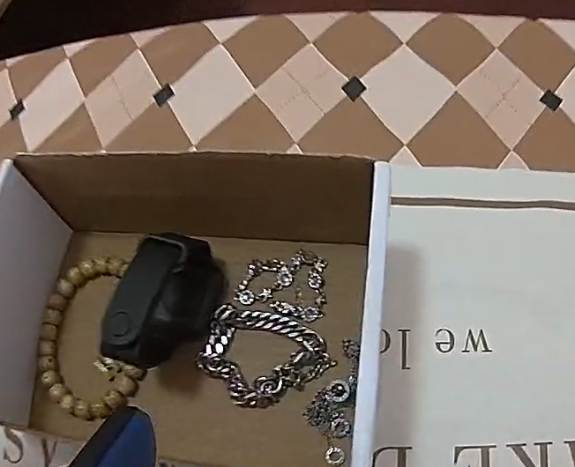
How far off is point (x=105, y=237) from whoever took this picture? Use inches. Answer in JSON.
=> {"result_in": 11.5}
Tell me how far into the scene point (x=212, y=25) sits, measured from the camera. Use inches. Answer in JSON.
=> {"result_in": 14.2}
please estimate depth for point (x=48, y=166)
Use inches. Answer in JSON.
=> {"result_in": 9.5}
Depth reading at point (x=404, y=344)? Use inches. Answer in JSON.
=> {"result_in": 9.6}
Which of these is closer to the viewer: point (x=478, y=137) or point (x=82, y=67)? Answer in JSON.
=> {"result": "point (x=478, y=137)"}
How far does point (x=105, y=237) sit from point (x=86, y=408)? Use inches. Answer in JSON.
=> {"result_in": 3.7}
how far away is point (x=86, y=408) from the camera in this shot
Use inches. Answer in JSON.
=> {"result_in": 9.6}
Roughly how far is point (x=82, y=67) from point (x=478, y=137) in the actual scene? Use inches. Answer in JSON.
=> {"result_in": 10.8}
